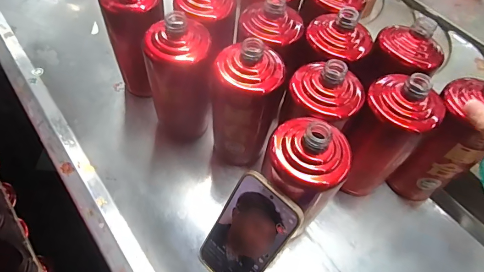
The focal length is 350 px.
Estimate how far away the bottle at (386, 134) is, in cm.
45.2
